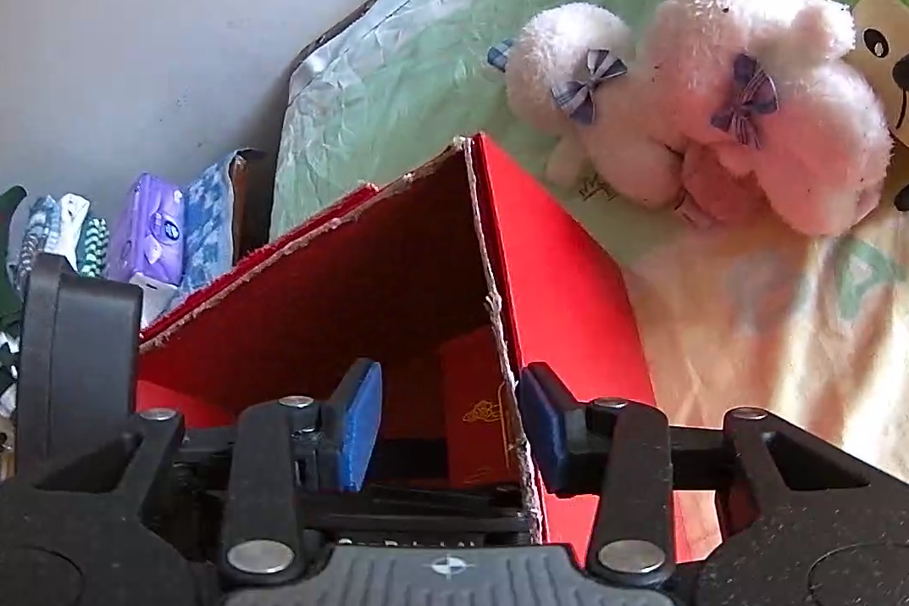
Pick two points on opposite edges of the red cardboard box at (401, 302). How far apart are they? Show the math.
Real span ~ 19.3 cm
Edges: (253, 253), (651, 385)
Span in pixels = sqrt((651 - 253)**2 + (385 - 253)**2) = 419 px
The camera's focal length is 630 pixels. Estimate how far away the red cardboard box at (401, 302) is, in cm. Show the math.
Depth = focal length * real span / span in pixels = 630 * 19.3 / 419 = 29.0 cm
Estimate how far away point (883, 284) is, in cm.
22.8
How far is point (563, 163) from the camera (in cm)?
35.7
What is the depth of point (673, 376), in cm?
27.3
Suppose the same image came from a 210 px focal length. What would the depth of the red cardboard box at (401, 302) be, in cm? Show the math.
Depth = focal length * real span / span in pixels = 210 * 19.3 / 419 = 9.7 cm
